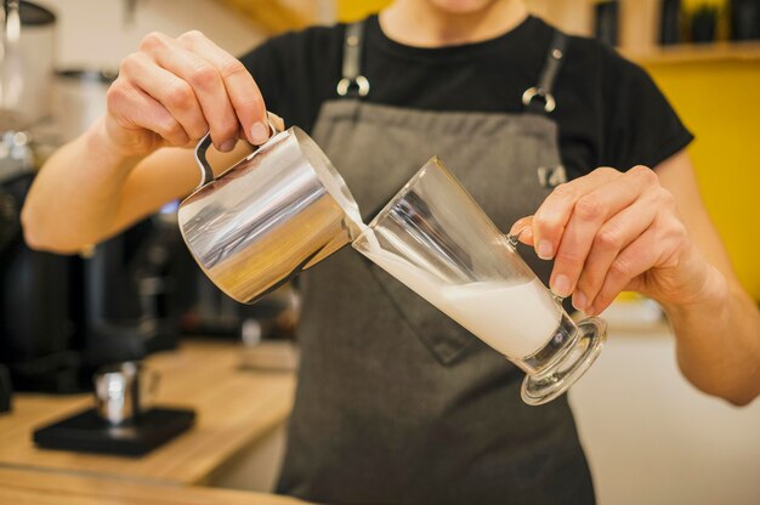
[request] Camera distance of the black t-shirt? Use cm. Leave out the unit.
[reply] 82.8
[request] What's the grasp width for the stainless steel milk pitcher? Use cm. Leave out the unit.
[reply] 9.9
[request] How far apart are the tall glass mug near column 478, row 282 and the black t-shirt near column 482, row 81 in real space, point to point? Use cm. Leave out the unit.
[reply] 28.9
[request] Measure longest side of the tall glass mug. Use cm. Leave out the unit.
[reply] 15.1
